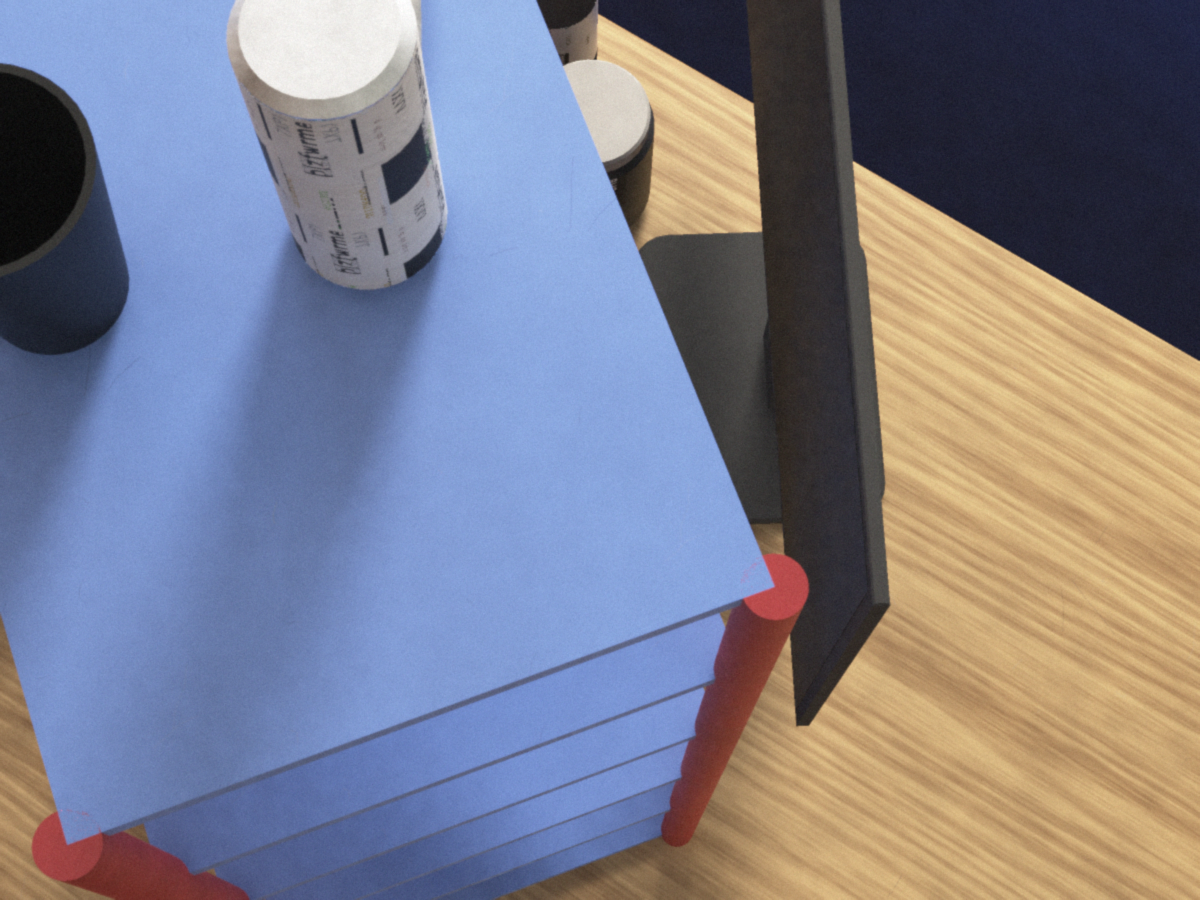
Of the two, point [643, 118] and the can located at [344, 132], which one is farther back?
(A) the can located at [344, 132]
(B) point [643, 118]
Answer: B
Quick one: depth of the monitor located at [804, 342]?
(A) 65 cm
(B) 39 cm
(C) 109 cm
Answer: C
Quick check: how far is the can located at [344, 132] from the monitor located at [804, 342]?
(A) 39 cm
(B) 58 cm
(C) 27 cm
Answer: B
